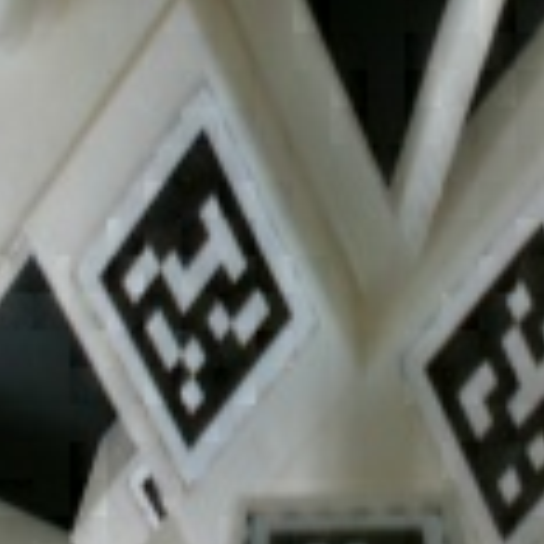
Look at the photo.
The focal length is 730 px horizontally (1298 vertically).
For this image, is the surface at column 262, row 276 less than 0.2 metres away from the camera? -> yes
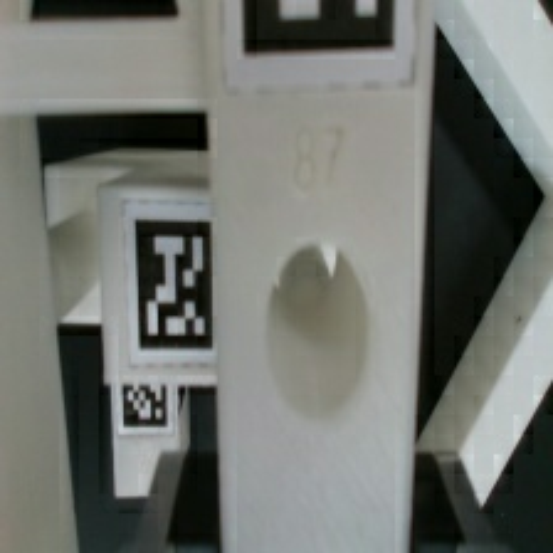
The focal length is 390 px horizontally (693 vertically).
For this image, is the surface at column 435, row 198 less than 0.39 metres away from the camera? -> yes
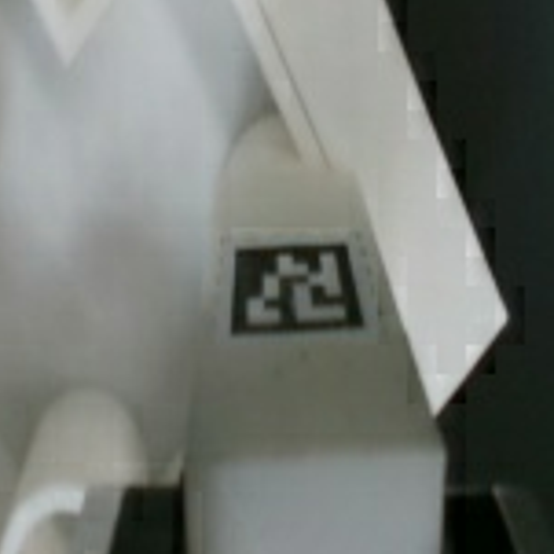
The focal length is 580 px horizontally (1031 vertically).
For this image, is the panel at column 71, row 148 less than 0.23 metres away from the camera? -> yes
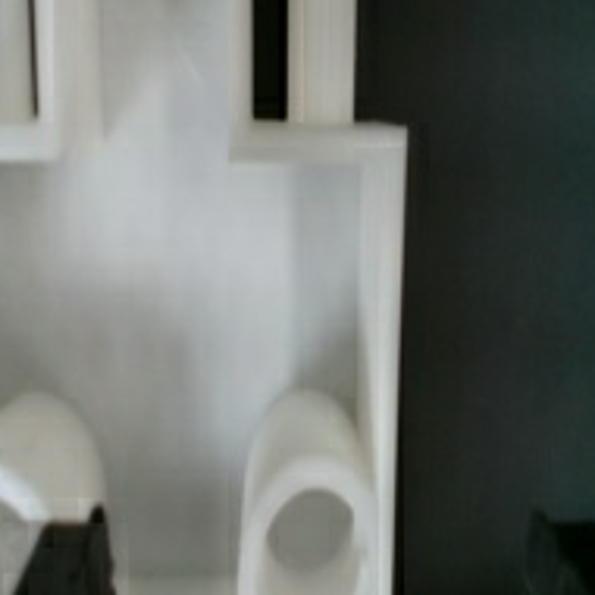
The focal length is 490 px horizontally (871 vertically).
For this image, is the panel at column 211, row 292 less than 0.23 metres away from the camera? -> yes
